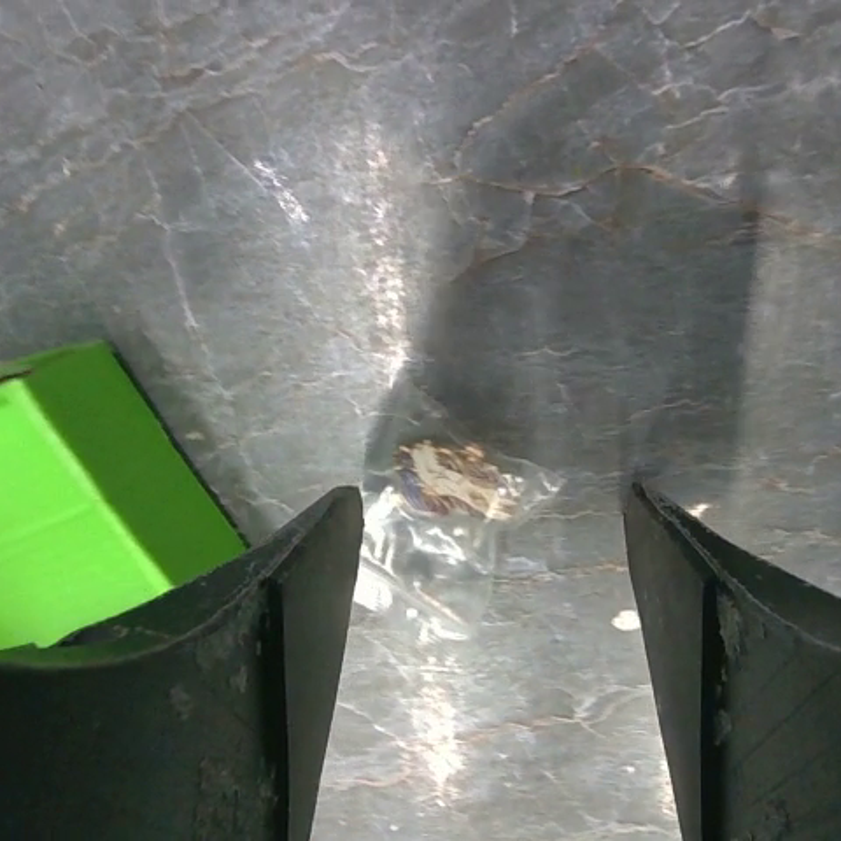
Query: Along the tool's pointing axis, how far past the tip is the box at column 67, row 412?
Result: Approximately 0.8 cm.
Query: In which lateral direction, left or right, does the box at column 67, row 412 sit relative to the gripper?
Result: I'm going with left.
